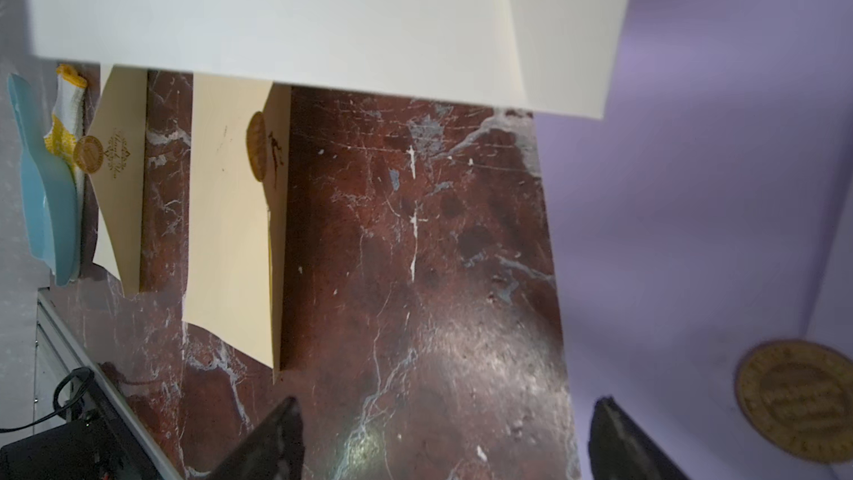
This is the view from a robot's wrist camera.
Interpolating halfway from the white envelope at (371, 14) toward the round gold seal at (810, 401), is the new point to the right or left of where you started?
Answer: Right
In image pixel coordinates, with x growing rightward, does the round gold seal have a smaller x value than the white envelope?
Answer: No
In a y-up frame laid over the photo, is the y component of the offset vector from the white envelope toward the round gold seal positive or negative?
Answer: Negative
